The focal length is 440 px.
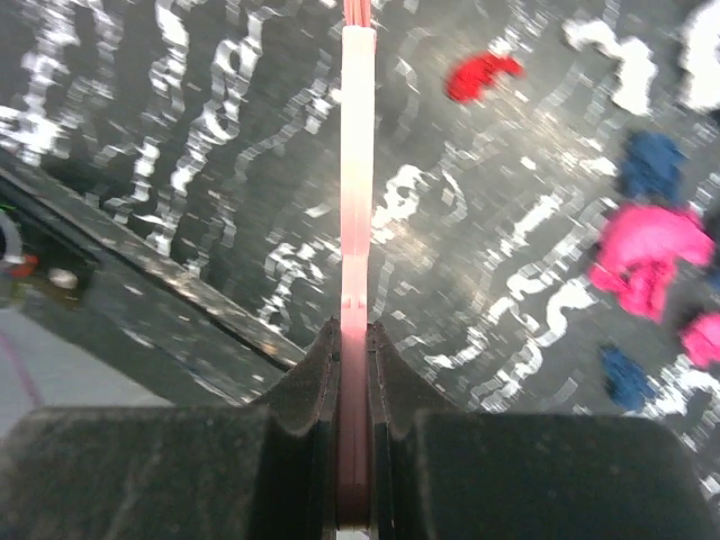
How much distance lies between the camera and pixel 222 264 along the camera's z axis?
0.404m

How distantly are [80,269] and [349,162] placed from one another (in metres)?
0.407

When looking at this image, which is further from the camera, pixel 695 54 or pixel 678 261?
pixel 678 261

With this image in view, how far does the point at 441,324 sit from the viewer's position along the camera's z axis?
0.397 metres

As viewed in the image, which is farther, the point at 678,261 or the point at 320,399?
the point at 678,261

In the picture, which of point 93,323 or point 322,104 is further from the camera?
point 93,323

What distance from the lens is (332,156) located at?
1.161 ft

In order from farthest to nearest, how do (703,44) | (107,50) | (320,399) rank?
(107,50)
(703,44)
(320,399)

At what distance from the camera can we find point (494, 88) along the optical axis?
320 mm

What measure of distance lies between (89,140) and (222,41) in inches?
5.85

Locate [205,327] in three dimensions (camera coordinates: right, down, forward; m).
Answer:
(-0.155, 0.053, 0.438)

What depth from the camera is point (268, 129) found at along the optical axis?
352mm

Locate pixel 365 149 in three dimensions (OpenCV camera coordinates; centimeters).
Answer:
(0.1, -3.4, 11.9)

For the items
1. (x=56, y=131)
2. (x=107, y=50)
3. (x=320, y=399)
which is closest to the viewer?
(x=320, y=399)

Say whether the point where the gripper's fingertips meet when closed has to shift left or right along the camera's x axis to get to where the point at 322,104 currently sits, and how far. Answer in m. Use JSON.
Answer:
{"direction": "left", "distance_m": 0.028}

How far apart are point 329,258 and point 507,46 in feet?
0.696

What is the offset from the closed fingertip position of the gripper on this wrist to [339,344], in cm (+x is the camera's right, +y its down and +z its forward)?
(-0.4, -0.1, -3.1)

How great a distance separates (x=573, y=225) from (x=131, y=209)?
379 mm

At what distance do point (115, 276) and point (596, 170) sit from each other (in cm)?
43.8

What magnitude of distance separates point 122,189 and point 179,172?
0.195 ft

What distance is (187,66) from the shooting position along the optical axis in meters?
0.342

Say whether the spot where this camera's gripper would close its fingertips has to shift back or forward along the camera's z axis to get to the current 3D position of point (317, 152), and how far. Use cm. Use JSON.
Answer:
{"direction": "forward", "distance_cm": 20.5}

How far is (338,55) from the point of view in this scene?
12.79 inches

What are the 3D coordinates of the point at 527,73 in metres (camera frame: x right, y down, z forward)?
(0.119, -0.144, 0.313)

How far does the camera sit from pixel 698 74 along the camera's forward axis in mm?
299

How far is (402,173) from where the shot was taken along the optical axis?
13.84 inches

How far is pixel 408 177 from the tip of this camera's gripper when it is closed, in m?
0.228
